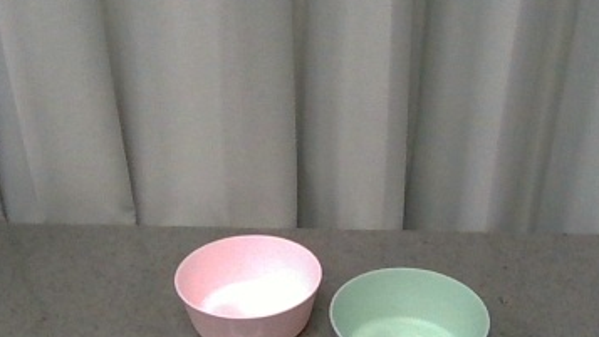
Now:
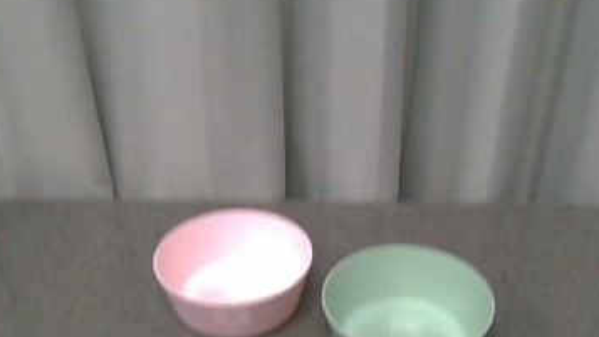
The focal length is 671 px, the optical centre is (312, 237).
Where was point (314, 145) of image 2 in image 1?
[324, 175]
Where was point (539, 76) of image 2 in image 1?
[533, 112]
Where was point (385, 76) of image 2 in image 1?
[390, 111]
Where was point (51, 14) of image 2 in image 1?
[85, 53]
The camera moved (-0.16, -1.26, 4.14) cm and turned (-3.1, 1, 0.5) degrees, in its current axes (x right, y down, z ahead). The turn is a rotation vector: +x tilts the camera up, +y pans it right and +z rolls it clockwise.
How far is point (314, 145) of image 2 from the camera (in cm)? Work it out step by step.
Match in image 1: (324, 175)
Lens distortion: small
With the camera's turn undone = (324, 175) rotated by (3.1, -1, -0.5) degrees = (312, 138)
Parallax in y = 138 − 145 = -7 px, too small to triangulate
Estimated depth ≈ 62.6 cm
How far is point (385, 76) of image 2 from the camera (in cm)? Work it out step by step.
Match in image 1: (390, 111)
Lens distortion: small
With the camera's turn undone = (390, 111) rotated by (3.1, -1, -0.5) degrees = (378, 73)
Parallax in x = 378 − 385 = -7 px, too small to triangulate
Estimated depth ≈ 56.8 cm
